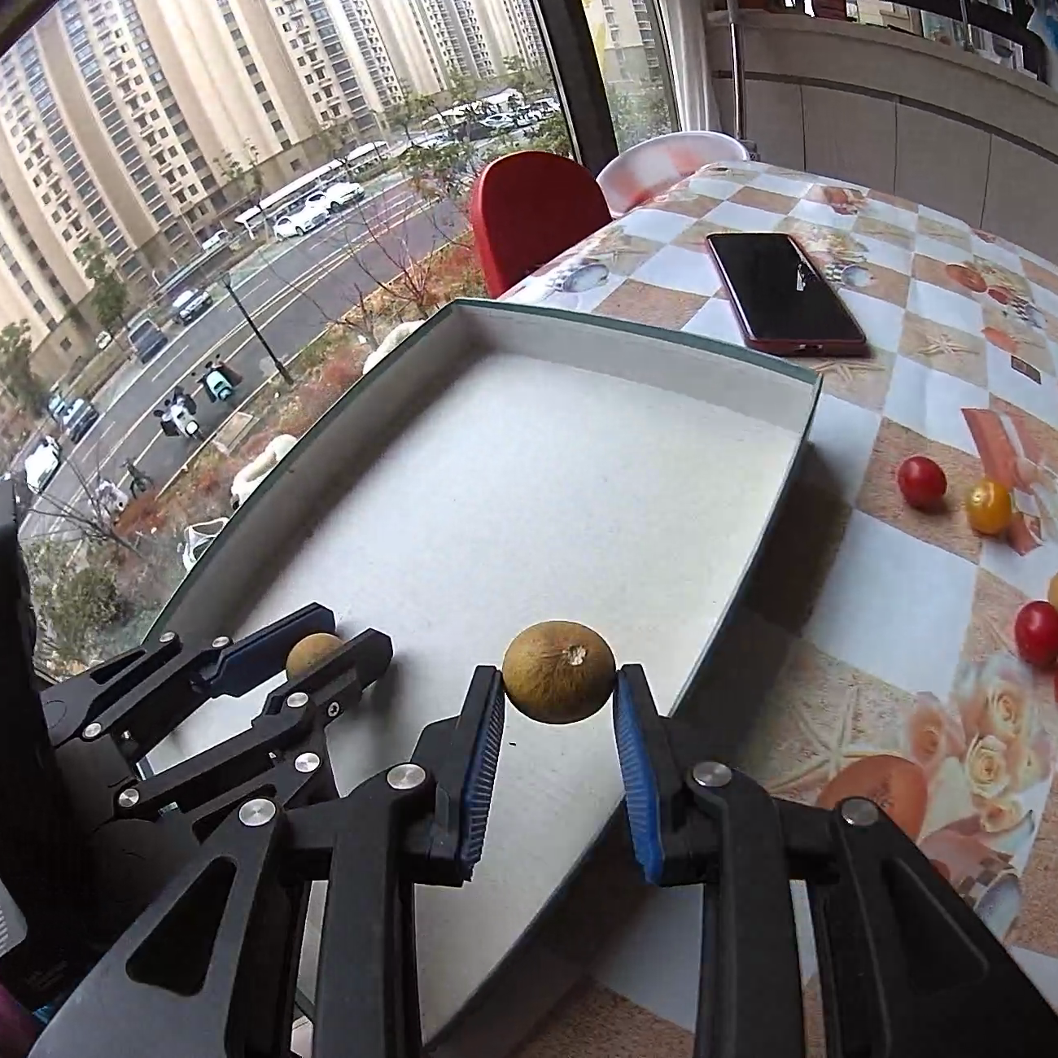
If the arm drove the camera straight at either of the brown fruit at x=308, y=655 or the tan round fruit at x=557, y=666 at the same speed, which would leave less time to stop before impact?
Answer: the tan round fruit
Under the convention that brightness falls off with distance from the lens in a depth image, which object shows up more brightly, the tan round fruit at x=557, y=666 or the phone?
Answer: the tan round fruit
Swiping on a touchscreen showing this image from the brown fruit at x=308, y=655 straight over to the phone, would the swipe go left or right?
Answer: right
Turn the picture a quarter turn clockwise: would the tan round fruit at x=557, y=666 be below or above the brown fruit at x=308, y=655?
Answer: below
If the phone should be pushed away from the tan round fruit at x=557, y=666, do the fingers go on its left or right side in the camera image?
Answer: left
To make the brown fruit at x=308, y=655 as far from the camera as the phone, which way would the brown fruit at x=308, y=655 need to move, toward the camera or away from the camera?
Answer: away from the camera
